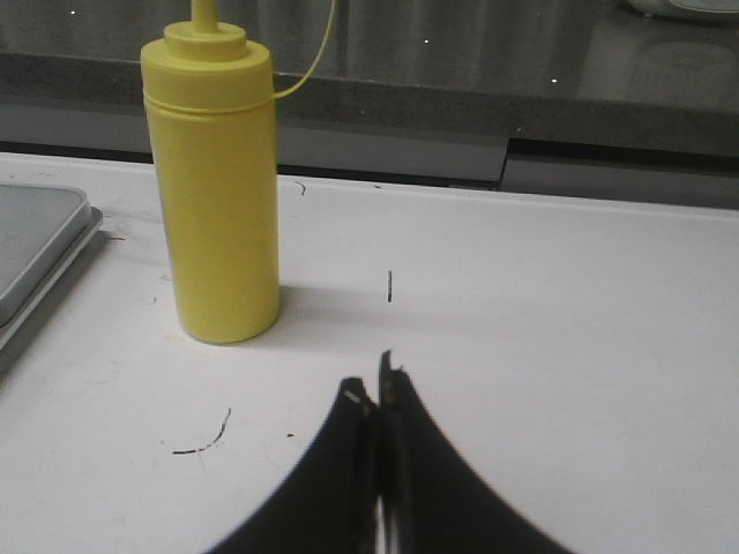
- From the viewpoint of this shot, is the bottle at (217, 191) under 20 inches away?
= Yep.
- From the viewpoint of this shot, is pixel (121, 339) under 20 inches away?
= Yep.
- From the viewpoint of this shot, is pixel (438, 390) under 20 inches away?
= Yep.
- From the viewpoint of this shot, is pixel (185, 492) under 17 inches away?
= Yep.
- From the viewpoint of this shot, is pixel (400, 117) under 10 inches away?
= Nope.
